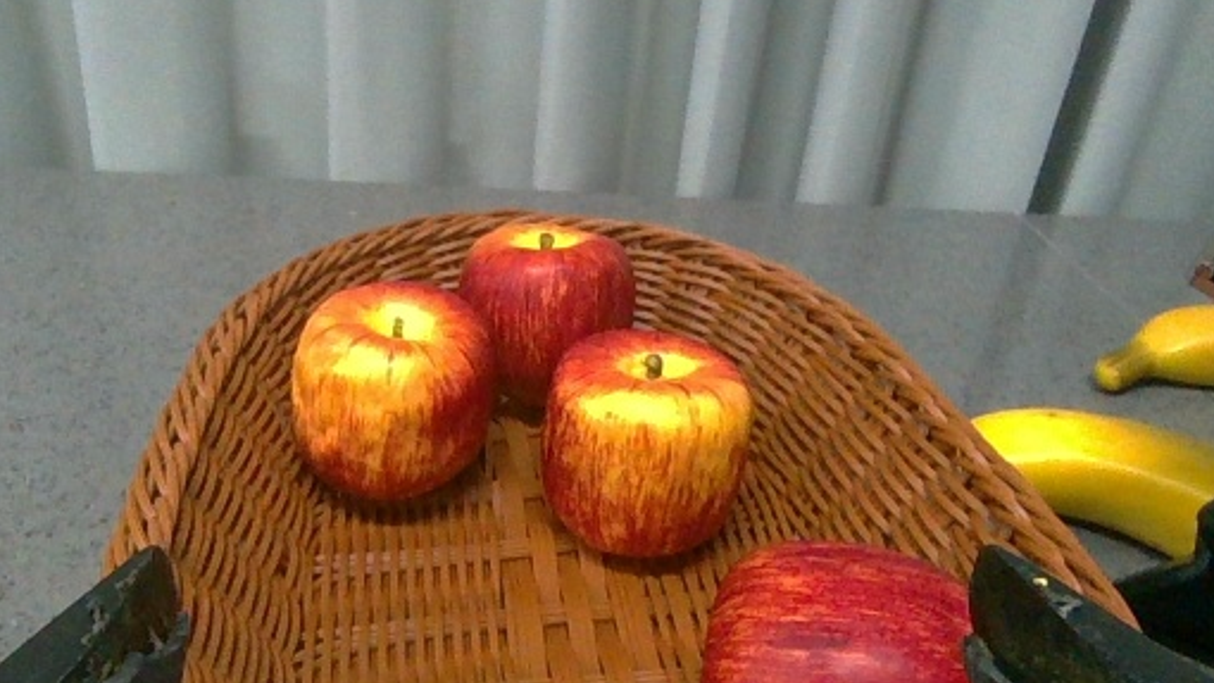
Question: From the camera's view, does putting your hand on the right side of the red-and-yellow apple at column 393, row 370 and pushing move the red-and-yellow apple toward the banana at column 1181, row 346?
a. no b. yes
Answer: a

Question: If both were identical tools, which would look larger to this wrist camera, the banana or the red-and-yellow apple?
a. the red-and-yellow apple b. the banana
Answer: a

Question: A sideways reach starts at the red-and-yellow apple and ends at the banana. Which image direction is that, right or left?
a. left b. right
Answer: b

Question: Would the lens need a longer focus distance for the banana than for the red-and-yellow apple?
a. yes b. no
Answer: a

